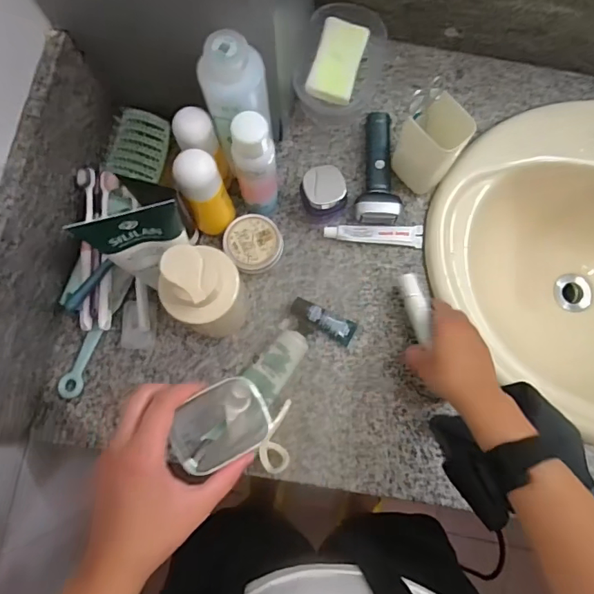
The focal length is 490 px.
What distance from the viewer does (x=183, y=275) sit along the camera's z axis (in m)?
0.405

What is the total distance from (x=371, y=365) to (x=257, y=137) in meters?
0.289

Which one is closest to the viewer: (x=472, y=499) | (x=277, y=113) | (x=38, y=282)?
(x=472, y=499)

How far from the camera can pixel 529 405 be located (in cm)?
54.0

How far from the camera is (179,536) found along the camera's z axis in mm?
350

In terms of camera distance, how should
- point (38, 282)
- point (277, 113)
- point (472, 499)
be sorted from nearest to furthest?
point (472, 499) < point (38, 282) < point (277, 113)

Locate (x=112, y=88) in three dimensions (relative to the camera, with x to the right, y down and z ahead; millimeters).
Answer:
(-223, -254, 610)

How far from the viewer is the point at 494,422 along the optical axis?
43.3 centimetres

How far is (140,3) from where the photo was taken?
0.557 m

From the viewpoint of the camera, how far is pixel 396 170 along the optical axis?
2.048 feet

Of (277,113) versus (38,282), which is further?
(277,113)

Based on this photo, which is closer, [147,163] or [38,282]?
[38,282]

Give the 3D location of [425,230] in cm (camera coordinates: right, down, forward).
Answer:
(16.4, -8.4, 62.0)

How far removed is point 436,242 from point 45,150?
1.464ft

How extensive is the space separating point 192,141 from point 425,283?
1.043 feet

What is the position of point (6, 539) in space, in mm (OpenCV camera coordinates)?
(-334, 280, 586)

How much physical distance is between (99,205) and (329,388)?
34.0cm

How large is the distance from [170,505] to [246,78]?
368mm

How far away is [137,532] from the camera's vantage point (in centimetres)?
33.4

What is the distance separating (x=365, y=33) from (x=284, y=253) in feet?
0.990

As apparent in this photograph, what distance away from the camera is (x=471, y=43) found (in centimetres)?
64.2

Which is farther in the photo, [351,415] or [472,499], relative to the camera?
[351,415]

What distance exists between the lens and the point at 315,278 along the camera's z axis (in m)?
0.610
